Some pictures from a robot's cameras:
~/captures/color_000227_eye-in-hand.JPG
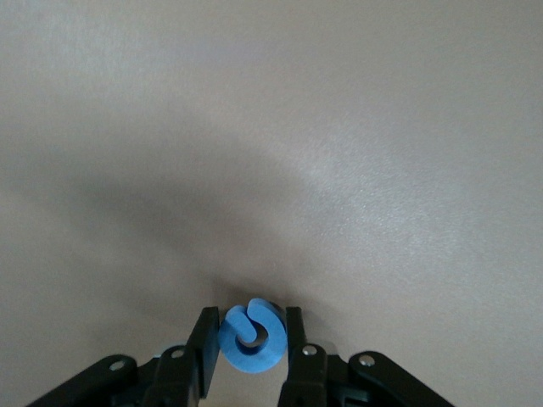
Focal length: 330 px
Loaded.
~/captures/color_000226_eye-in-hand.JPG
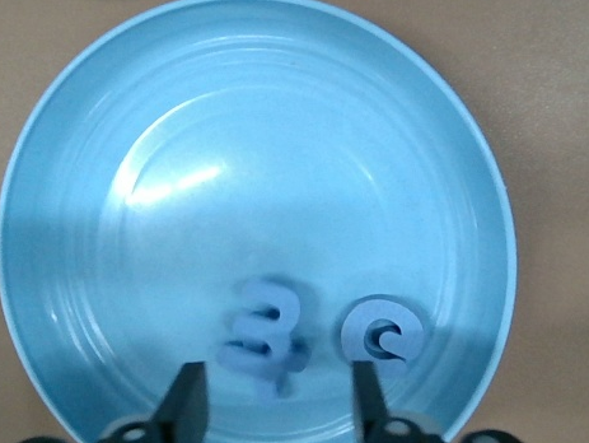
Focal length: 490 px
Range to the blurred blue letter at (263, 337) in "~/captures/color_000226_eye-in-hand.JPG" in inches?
7.9
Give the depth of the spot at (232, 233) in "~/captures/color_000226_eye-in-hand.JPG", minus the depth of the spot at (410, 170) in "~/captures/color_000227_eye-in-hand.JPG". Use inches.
2.0
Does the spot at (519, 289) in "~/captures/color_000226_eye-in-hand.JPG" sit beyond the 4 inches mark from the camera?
Yes
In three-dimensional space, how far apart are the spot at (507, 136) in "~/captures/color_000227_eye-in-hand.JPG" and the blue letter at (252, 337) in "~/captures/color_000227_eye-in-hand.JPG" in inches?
6.0
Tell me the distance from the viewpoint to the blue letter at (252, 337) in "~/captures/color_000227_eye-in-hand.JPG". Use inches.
5.7
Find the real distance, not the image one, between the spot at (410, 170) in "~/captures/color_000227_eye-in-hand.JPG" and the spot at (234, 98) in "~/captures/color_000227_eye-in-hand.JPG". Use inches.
3.6
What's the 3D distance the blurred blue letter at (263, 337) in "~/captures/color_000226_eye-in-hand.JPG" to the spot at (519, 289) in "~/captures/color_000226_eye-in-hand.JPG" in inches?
4.1
